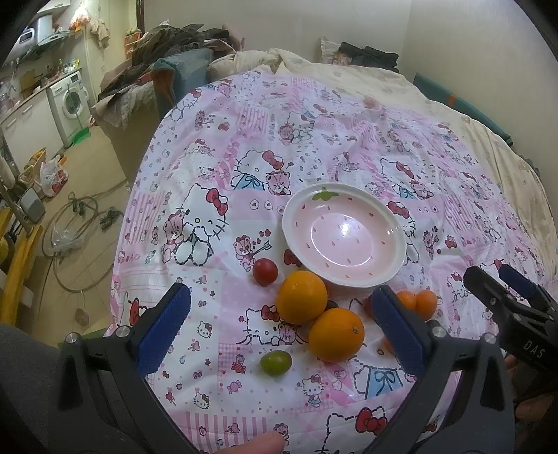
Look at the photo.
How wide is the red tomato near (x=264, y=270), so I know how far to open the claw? The span of the red tomato near (x=264, y=270) from edge to edge is 3.1 cm.
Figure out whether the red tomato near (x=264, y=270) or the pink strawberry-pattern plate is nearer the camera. Comparing the pink strawberry-pattern plate with the red tomato near (x=264, y=270), the nearer to the camera is the red tomato.
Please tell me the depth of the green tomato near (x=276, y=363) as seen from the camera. From the lens, the green tomato near (x=276, y=363) is about 18.1 cm away.
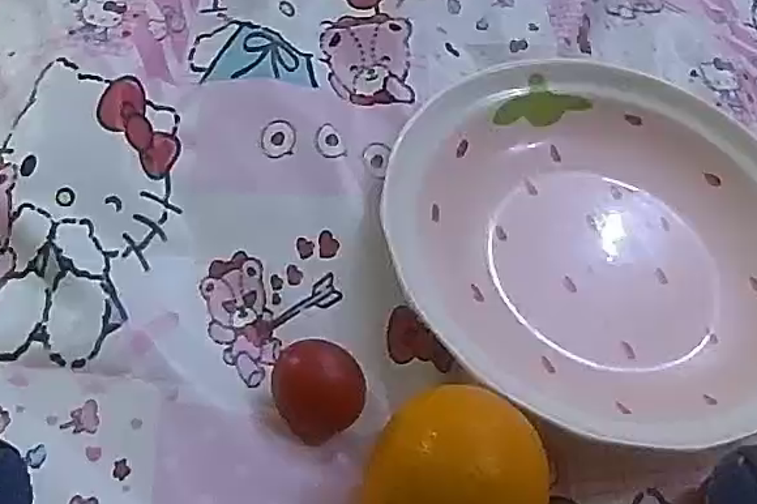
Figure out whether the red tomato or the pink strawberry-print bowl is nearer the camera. Comparing the pink strawberry-print bowl with the red tomato, the nearer to the camera is the red tomato.
